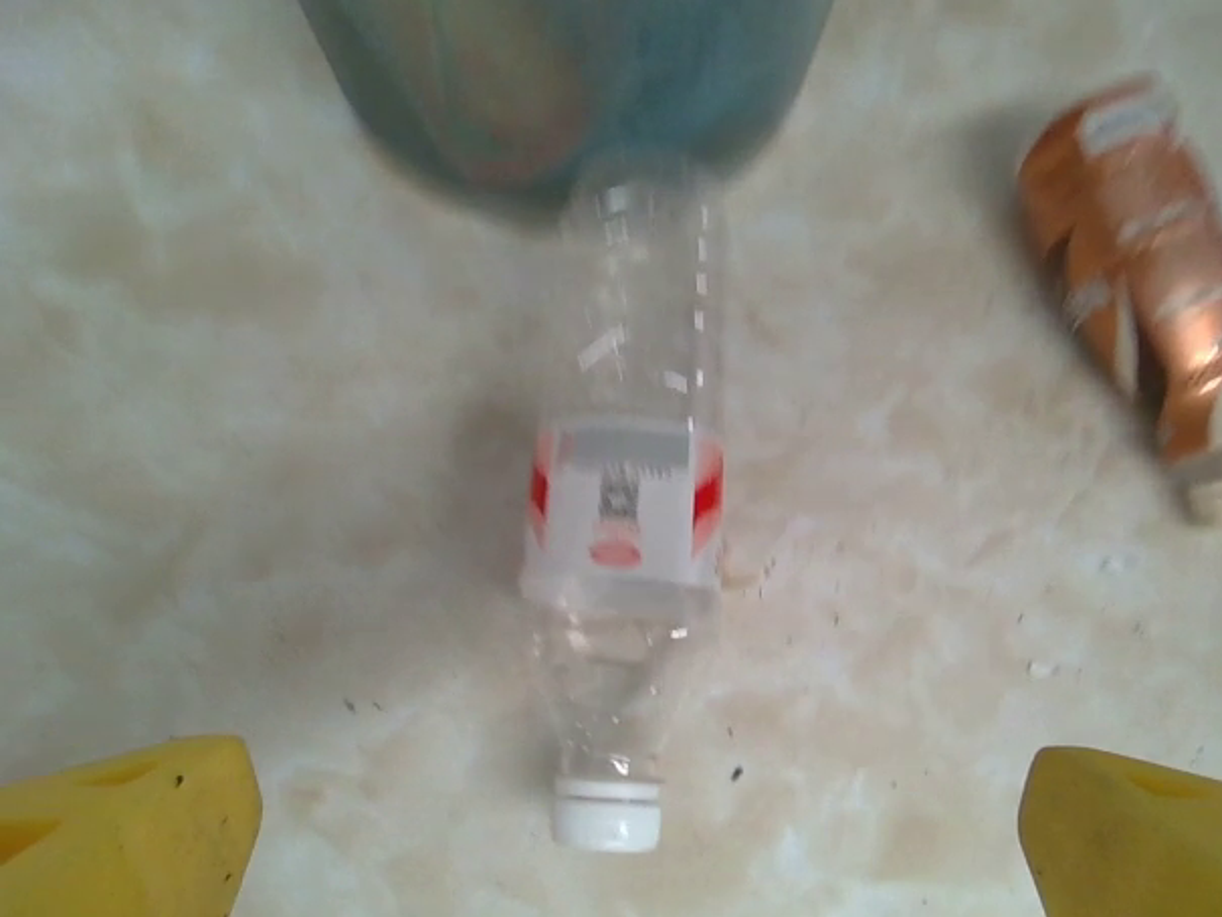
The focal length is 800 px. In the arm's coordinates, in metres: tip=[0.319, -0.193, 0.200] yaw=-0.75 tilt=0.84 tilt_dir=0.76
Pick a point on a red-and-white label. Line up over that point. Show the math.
Red-and-white label: at (627, 489)
Spot straight below the gripper: (607, 798)
Gap right in the picture ~ 0.004 m
Gap up in the picture ~ 0.084 m
Picture right, in the arm's axes = (cos(yaw), sin(yaw)) = (cos(-0.75), sin(-0.75)) = (0.732, -0.682)
Picture up, in the arm's axes = (-sin(yaw), cos(yaw)) = (0.682, 0.732)
Move = gap right * picture right + gap up * picture up = 0.004 * (0.732, -0.682) + 0.084 * (0.682, 0.732) = (0.060, 0.059) m
Goal = tip + move = (0.319, -0.193) + (0.060, 0.059) = (0.379, -0.134) m
Distance to move = sqrt(0.060**2 + 0.059**2) = 0.084 m
Lined up to begin with (within 0.02 m)? 0.084 >= 0.02, so no
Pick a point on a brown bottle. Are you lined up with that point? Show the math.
Brown bottle: at (1128, 231)
Spot straight below the gripper: (607, 798)
Gap right in the picture ~ 0.180 m
Gap up in the picture ~ 0.187 m
Picture right, in the arm's axes = (cos(yaw), sin(yaw)) = (cos(-0.75), sin(-0.75)) = (0.732, -0.682)
Picture up, in the arm's axes = (-sin(yaw), cos(yaw)) = (0.682, 0.732)
Move = gap right * picture right + gap up * picture up = 0.180 * (0.732, -0.682) + 0.187 * (0.682, 0.732) = (0.259, 0.014) m
Goal = tip + move = (0.319, -0.193) + (0.259, 0.014) = (0.578, -0.179) m
Distance to move = sqrt(0.259**2 + 0.014**2) = 0.259 m
Lined up (within 0.02 m)? 0.259 >= 0.02, so no
